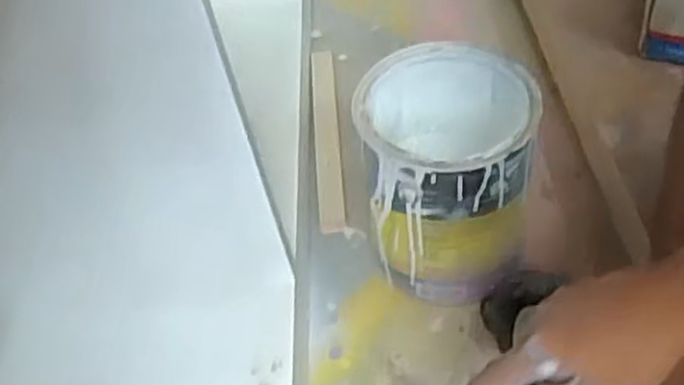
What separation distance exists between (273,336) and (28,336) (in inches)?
7.59

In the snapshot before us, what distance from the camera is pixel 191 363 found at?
645 mm

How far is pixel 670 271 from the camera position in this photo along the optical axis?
39.9 centimetres

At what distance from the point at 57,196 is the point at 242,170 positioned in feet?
0.467

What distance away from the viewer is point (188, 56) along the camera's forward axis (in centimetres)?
54.2

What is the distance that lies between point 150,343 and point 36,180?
6.38 inches

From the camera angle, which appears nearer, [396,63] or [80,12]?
[80,12]

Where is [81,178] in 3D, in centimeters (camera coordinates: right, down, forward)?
(-20.2, -1.2, 60.2)

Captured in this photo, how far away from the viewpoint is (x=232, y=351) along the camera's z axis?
651 mm

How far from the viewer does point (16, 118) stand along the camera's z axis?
1.875 feet

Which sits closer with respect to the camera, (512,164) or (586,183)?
(512,164)

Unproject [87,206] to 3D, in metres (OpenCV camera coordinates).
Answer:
(-0.200, 0.011, 0.612)

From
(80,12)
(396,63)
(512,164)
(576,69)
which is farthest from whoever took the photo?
(576,69)

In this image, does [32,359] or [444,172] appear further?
[32,359]

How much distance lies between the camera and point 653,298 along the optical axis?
39.2 cm

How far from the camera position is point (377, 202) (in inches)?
25.16

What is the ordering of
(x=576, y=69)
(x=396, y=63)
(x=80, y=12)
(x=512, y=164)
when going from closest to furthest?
(x=80, y=12)
(x=512, y=164)
(x=396, y=63)
(x=576, y=69)

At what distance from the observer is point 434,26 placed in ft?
3.906

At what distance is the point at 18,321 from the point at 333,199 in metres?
0.330

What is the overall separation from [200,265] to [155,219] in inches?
2.17

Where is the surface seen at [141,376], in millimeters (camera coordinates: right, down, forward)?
(-164, 153, 639)

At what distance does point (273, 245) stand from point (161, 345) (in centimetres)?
12.4

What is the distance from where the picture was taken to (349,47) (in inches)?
40.10
